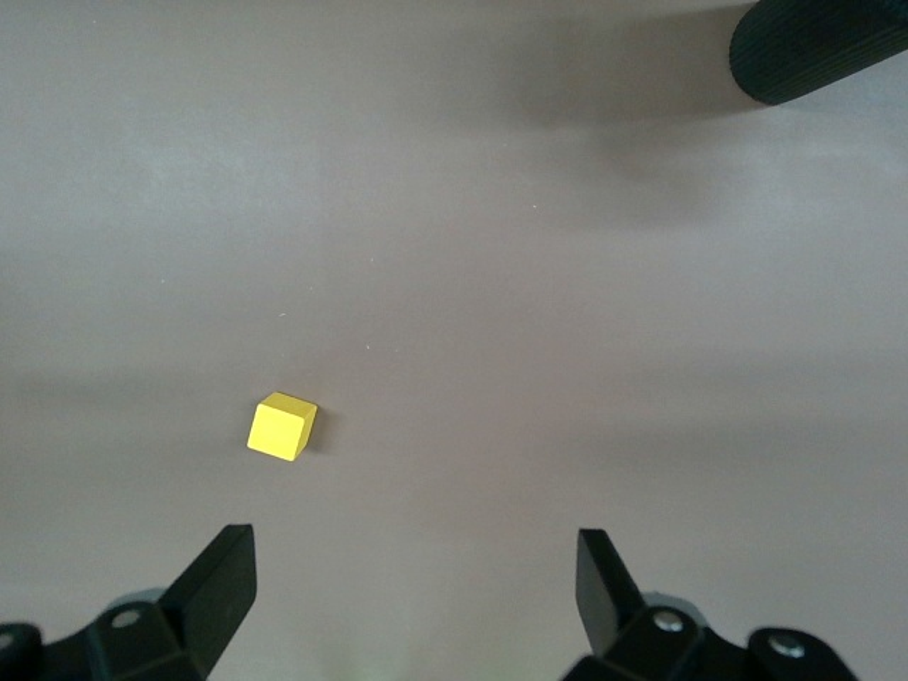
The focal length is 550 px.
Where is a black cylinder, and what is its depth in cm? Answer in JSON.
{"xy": [792, 46], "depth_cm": 42.8}
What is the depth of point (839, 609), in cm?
62.6
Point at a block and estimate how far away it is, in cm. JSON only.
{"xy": [281, 422], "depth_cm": 54.8}
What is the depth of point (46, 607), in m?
0.651
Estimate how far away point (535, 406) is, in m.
0.591
